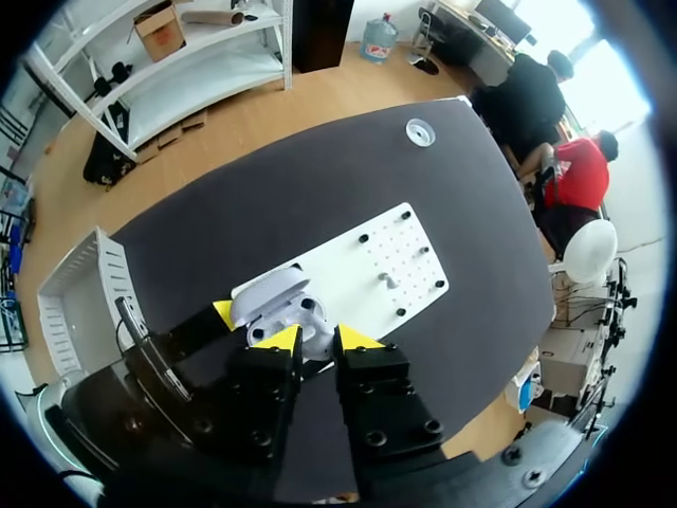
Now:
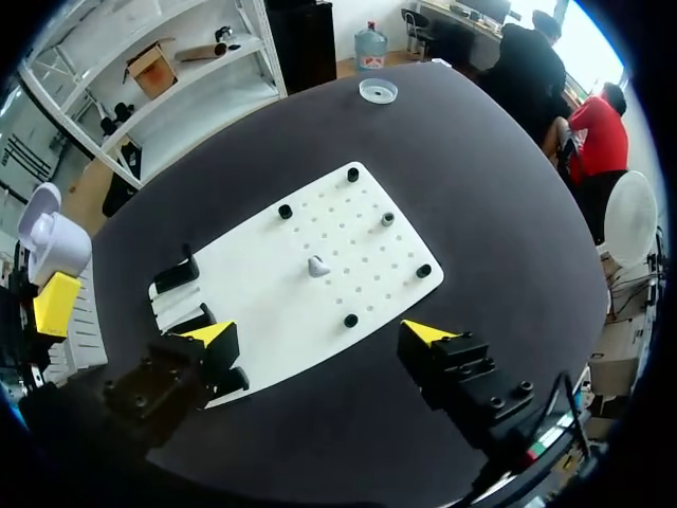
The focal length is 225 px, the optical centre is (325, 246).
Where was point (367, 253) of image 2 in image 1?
[411, 271]
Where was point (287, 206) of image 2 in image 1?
[366, 236]
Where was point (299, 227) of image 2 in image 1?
[371, 249]
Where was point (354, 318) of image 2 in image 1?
[403, 310]
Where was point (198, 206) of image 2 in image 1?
[277, 218]
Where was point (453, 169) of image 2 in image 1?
[462, 213]
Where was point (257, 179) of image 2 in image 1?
[333, 202]
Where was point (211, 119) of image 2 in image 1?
[209, 86]
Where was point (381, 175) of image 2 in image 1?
[422, 215]
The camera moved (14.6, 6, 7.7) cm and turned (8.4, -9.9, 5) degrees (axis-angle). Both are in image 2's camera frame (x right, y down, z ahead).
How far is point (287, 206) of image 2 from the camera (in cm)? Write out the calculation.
In image 1: (366, 236)
Lens distortion: small
With the camera's turn undone = (366, 236) rotated by (-8.4, 9.9, -5) degrees = (408, 264)
Parallax in x = 408 - 287 = 121 px
Pixels from centre = 408 - 325 = 83 px
Depth = (focal length * move right - pixels from centre * move ahead) / parallax = (225 * 14.6 - 83 * 7.7) / 121 = (3285 - 639.1) / 121 = 2645.9 / 121 = 21.9 cm
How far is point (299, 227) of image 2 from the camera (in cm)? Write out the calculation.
In image 1: (371, 249)
Lens distortion: small
With the camera's turn undone = (371, 249) rotated by (-8.4, 9.9, -5) degrees = (416, 277)
Parallax in x = 416 - 299 = 117 px
Pixels from centre = 416 - 325 = 91 px
Depth = (focal length * move right - pixels from centre * move ahead) / parallax = (225 * 14.6 - 91 * 7.7) / 117 = (3285 - 700.7) / 117 = 2584.3 / 117 = 22.1 cm
